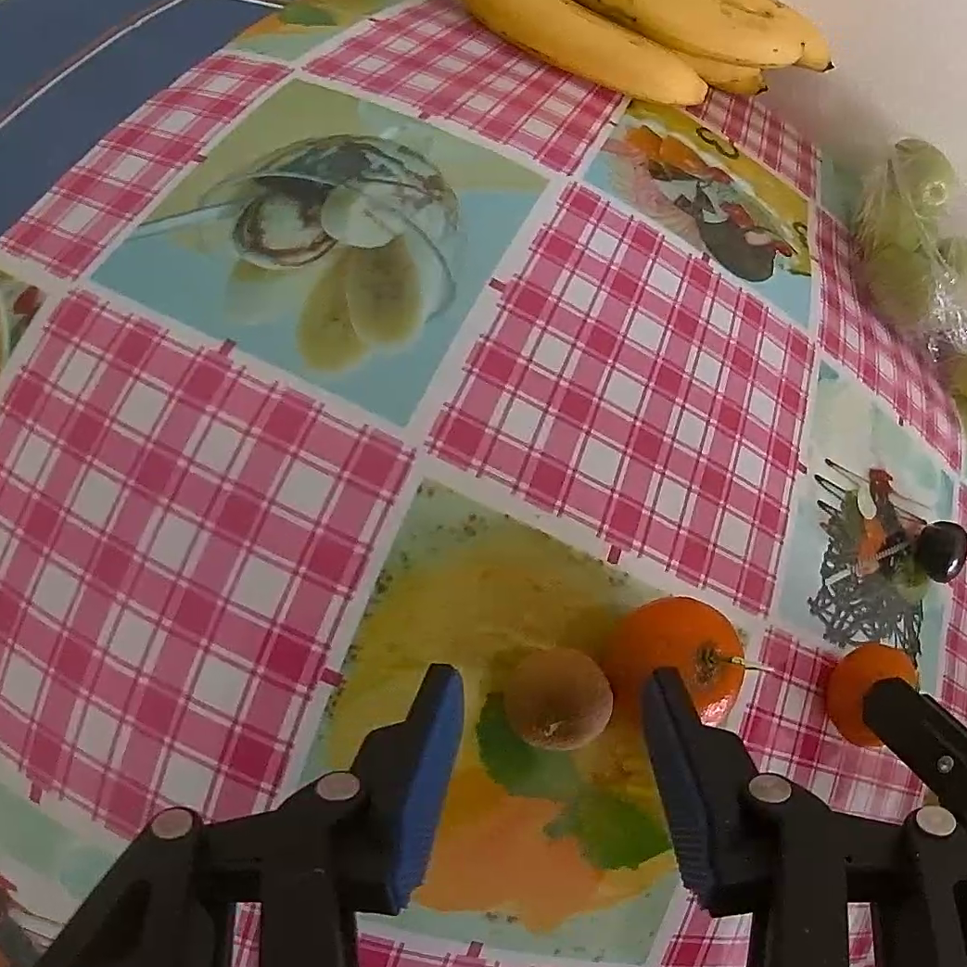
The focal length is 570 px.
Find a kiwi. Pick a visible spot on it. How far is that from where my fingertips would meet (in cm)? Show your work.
Where the fingertips would meet: pixel (546, 677), depth ~ 13.1 cm
Kiwi: pixel (559, 697), depth ~ 12.5 cm
Ahead = object depth - fingertip depth = 12.5 - 13.1 = -0.6 cm
Right of the fingertips ~ 0.3 cm
Down from the fingertips ~ 0.3 cm
Straight-line distance = sqrt(ahead**2 + right**2 + down**2) = sqrt((-0.6)**2 + 0.3**2 + 0.3**2) = 0.7 cm
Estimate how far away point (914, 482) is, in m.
0.233
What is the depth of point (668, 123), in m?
0.231
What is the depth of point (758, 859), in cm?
6.3
